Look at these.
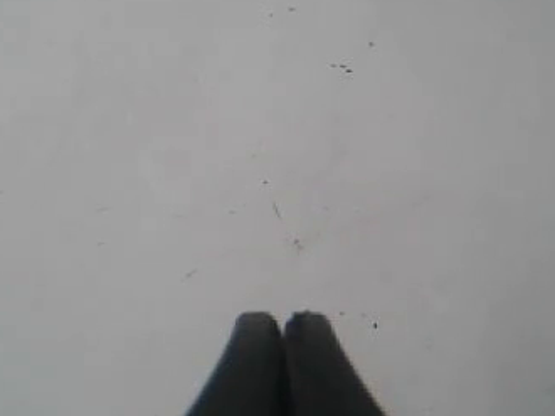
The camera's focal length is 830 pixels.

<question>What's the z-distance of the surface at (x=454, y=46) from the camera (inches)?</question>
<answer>12.1 in</answer>
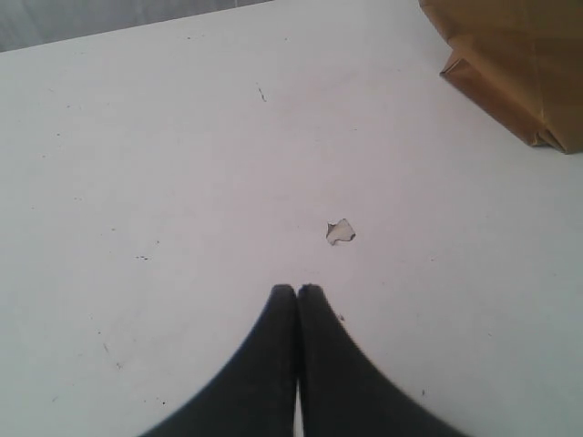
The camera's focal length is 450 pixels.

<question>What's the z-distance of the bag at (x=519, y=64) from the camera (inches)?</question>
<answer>14.0 in</answer>
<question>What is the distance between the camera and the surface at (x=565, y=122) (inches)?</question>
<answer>14.3 in</answer>
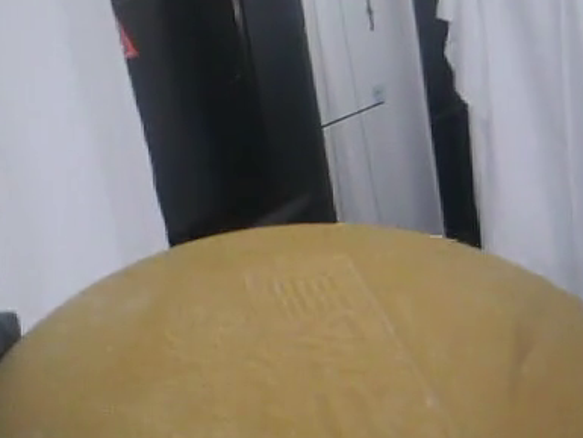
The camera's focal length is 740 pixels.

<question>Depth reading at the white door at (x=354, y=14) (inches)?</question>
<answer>64.6 in</answer>
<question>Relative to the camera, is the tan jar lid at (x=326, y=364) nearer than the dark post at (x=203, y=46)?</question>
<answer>yes</answer>
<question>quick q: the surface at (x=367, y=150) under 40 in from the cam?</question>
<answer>no</answer>
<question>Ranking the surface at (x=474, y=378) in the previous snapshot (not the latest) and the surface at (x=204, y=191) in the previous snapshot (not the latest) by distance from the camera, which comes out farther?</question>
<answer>the surface at (x=204, y=191) in the previous snapshot (not the latest)</answer>
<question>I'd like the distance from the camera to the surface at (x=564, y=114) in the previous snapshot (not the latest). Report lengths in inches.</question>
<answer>14.3 in</answer>
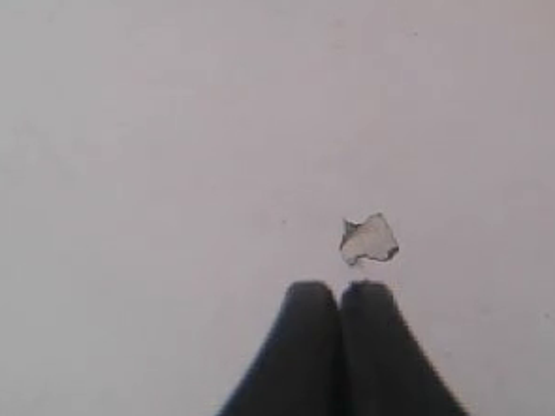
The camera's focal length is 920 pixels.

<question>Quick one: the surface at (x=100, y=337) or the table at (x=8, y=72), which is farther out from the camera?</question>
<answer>the table at (x=8, y=72)</answer>
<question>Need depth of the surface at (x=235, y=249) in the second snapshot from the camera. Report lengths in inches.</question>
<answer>12.8 in</answer>
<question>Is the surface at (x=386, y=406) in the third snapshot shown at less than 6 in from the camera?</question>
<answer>yes</answer>
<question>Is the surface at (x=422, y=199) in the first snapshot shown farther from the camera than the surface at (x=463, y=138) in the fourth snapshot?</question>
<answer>no</answer>
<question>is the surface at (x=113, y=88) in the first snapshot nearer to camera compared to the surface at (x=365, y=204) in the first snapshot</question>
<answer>no</answer>
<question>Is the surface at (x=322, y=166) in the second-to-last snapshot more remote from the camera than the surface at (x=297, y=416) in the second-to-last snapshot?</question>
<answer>yes</answer>
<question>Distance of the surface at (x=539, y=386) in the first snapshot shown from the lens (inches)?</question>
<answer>9.6 in</answer>
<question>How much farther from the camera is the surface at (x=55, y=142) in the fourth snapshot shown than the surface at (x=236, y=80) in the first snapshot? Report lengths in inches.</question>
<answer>2.1 in</answer>
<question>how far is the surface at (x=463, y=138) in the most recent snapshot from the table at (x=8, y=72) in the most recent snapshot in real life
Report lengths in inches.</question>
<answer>7.9 in</answer>
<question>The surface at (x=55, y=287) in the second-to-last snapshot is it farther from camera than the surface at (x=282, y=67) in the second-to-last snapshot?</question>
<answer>no</answer>
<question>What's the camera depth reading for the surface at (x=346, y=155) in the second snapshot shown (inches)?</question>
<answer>15.7 in</answer>
